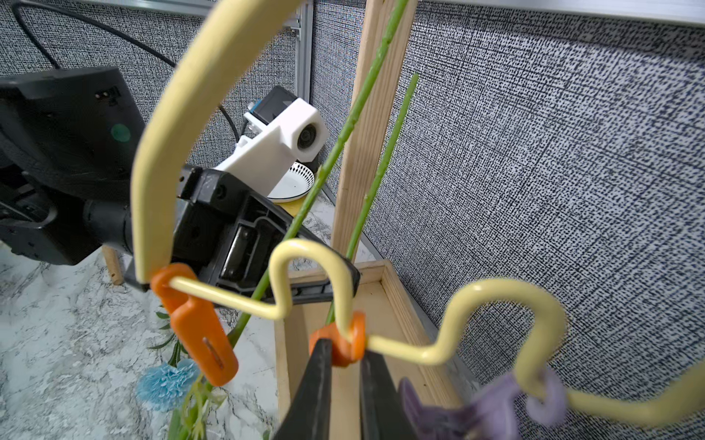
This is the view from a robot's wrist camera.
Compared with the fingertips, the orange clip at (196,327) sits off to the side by 3 in to the left.
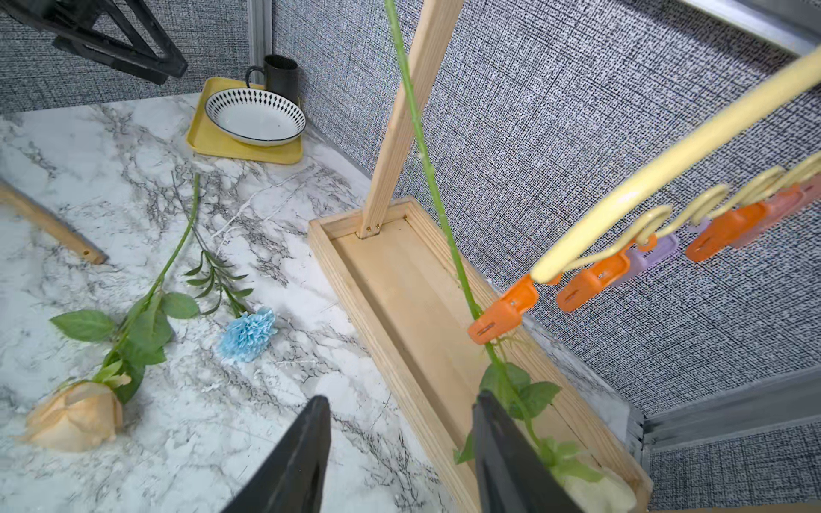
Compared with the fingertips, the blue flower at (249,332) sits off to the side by 8 in to the left.
